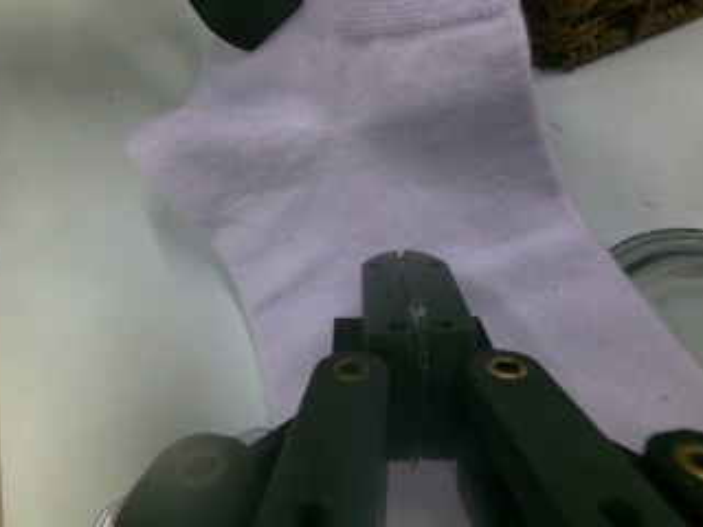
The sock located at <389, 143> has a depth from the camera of 10.6 centimetres.
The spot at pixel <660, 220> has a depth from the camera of 12.5 centimetres.
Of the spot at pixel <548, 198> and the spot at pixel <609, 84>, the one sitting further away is the spot at pixel <609, 84>.
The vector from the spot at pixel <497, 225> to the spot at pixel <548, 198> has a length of 1.3 centimetres.
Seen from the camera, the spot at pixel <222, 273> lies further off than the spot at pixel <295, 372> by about 2.7 centimetres.
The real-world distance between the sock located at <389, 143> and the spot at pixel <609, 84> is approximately 9.1 centimetres.
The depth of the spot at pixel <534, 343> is 9.7 centimetres.
